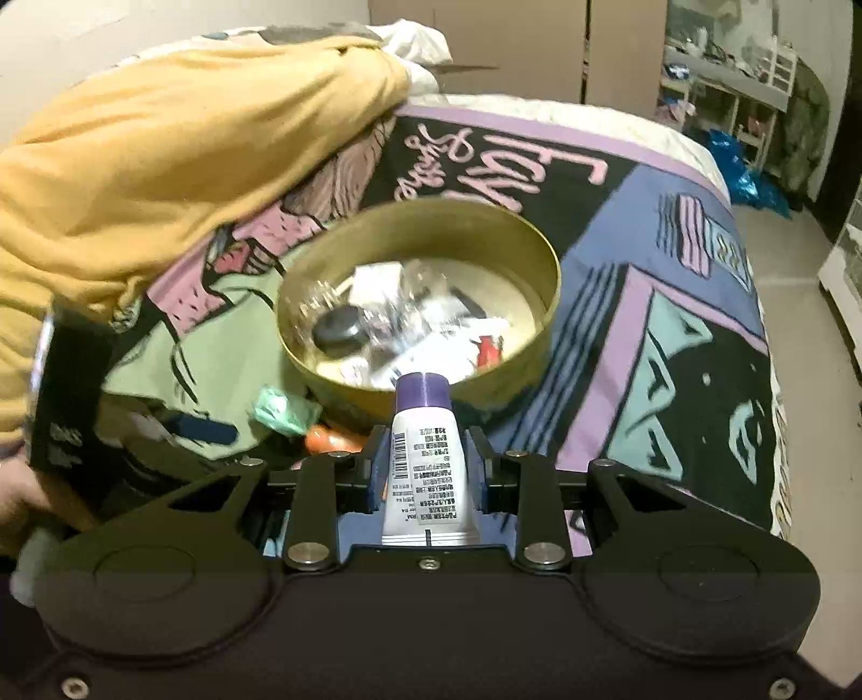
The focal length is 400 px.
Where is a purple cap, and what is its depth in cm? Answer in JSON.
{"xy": [417, 390], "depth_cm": 14.0}
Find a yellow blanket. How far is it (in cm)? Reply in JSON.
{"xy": [157, 152], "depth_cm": 43.7}
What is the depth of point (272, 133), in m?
0.561
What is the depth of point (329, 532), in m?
0.062
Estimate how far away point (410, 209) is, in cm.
45.8
